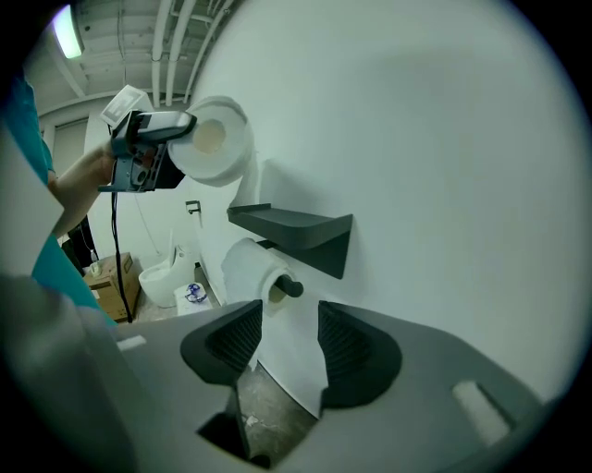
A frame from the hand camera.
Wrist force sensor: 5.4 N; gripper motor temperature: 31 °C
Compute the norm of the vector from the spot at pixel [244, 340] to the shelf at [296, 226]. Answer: 88 millimetres.
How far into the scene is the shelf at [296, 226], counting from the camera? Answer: 113 millimetres.
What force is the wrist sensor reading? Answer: The wrist force sensor reads 5.4 N.
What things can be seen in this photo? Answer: There are paper rolls, a dark wall-mounted holder with a ledge, grippers, a toilet, a cardboard box, ceiling pipes and a light.
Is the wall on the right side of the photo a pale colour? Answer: Yes, the wall on the right is pale.
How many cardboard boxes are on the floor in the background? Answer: Just one
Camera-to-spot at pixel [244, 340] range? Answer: 68 millimetres.
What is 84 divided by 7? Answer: It's 12
